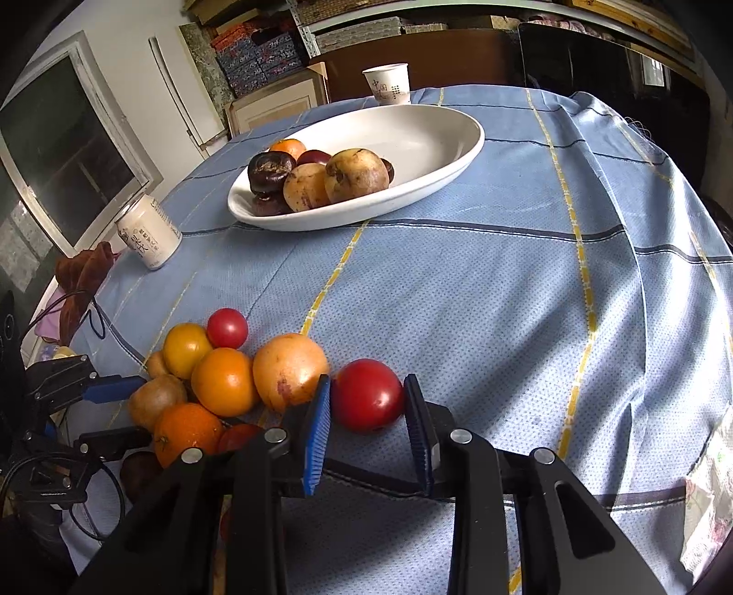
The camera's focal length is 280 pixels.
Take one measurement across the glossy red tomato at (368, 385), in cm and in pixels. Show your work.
Actual size ≈ 3.2 cm
Opposite edges: (368, 358), (368, 432)
Size in pixels = 432 - 358 = 74 px
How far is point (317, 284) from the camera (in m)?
0.182
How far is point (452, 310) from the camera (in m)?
0.146
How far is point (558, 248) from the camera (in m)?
0.147
